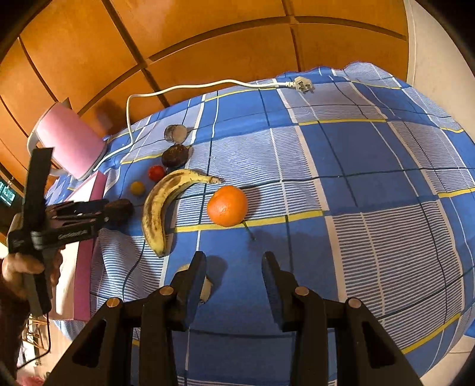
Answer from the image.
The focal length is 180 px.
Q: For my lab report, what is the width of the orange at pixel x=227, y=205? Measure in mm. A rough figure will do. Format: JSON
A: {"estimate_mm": 38}
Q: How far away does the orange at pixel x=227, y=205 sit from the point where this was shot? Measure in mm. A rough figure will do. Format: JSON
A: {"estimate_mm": 167}
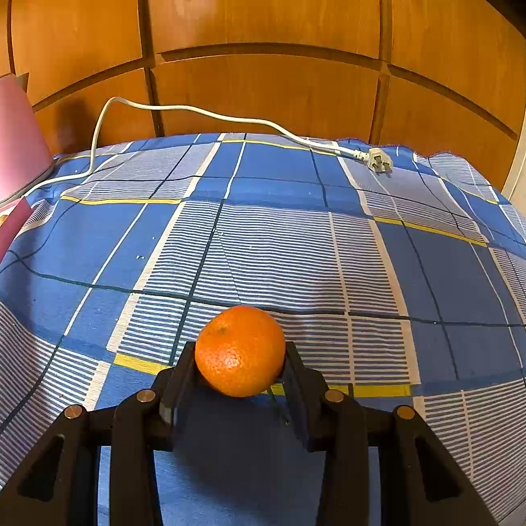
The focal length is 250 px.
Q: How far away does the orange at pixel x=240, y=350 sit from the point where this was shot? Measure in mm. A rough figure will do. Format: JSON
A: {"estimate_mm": 94}
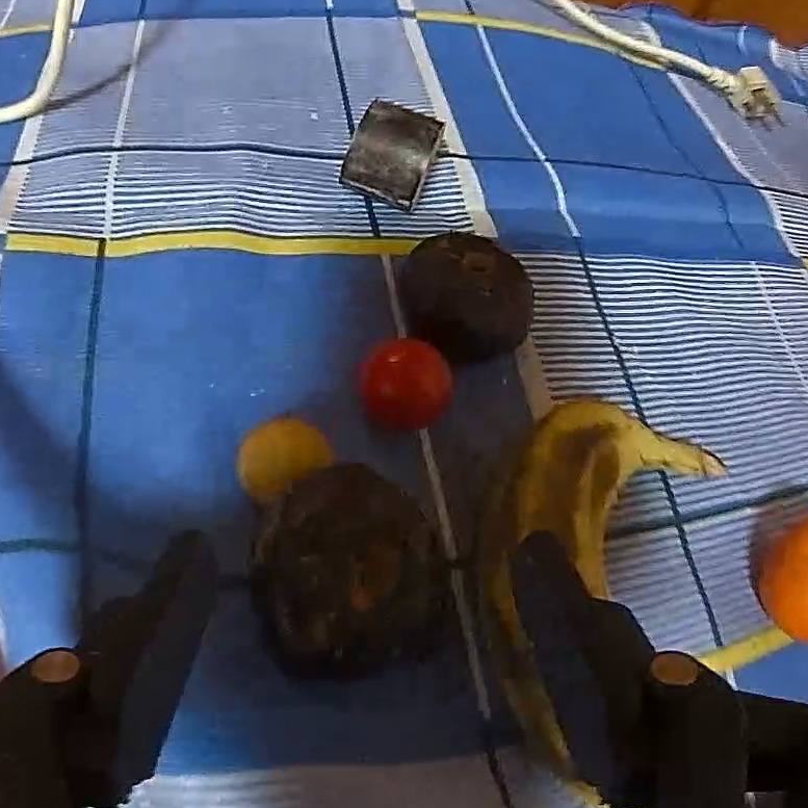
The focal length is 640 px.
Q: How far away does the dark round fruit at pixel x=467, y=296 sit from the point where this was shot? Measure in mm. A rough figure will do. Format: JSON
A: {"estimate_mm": 186}
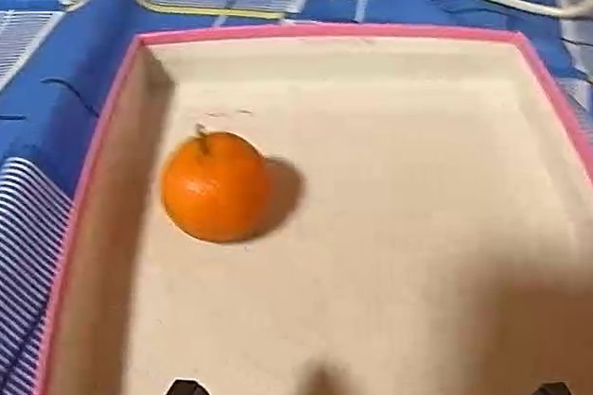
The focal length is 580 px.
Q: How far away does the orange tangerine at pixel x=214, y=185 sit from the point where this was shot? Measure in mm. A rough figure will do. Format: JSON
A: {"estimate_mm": 189}
